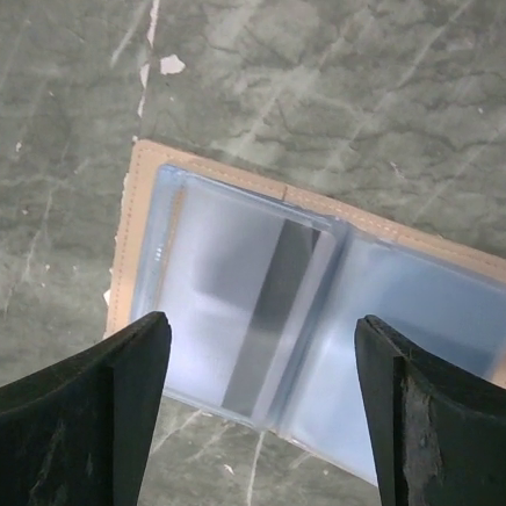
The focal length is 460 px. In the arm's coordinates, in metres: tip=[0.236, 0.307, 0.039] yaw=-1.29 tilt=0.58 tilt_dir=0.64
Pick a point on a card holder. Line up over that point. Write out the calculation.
Card holder: pixel (264, 269)
Going straight down, the gripper lands at: (288, 287)
Offset right in the picture ≈ -0.009 m
Offset up in the picture ≈ 0.007 m
Picture right, in the arm's axes = (cos(yaw), sin(yaw)) = (cos(-1.29), sin(-1.29)) = (0.277, -0.961)
Picture up, in the arm's axes = (-sin(yaw), cos(yaw)) = (0.961, 0.277)
Move = offset right × picture right + offset up × picture up = -0.009 × (0.277, -0.961) + 0.007 × (0.961, 0.277) = (0.004, 0.011) m
Target = tip + move = (0.236, 0.307) + (0.004, 0.011) = (0.240, 0.318) m
Length of the move = √(0.004² + 0.011²) = 0.012 m
Lined up already (within 0.02 m)? 0.012 < 0.02, so yes
